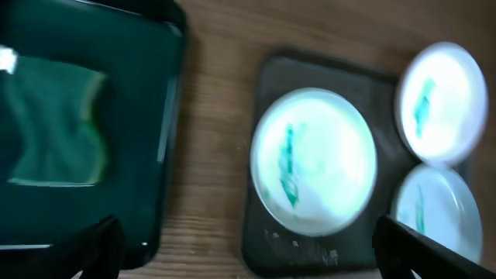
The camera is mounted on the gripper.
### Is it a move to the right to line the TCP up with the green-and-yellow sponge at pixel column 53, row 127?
No.

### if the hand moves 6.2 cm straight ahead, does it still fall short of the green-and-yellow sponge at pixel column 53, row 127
Yes.

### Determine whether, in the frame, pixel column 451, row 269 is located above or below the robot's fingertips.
Below.

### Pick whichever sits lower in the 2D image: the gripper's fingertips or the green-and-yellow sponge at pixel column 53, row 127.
The gripper's fingertips.

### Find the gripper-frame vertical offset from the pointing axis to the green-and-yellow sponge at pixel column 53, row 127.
Down 2.5 cm.

